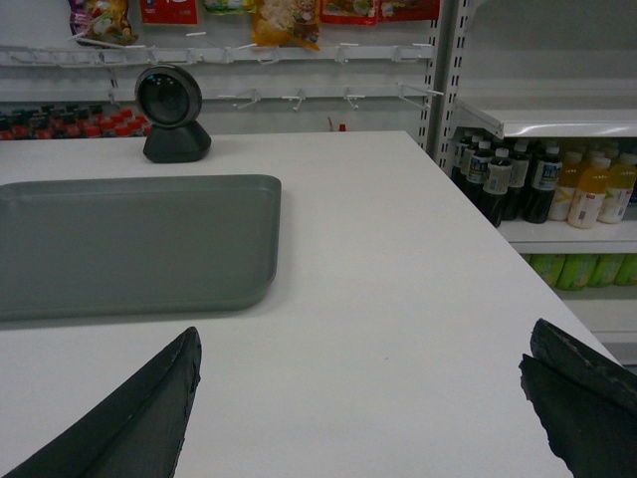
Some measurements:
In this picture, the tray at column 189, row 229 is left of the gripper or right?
Left.
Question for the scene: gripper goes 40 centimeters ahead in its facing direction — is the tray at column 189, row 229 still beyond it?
no
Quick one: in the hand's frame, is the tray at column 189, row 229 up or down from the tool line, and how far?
12.5 centimeters down.
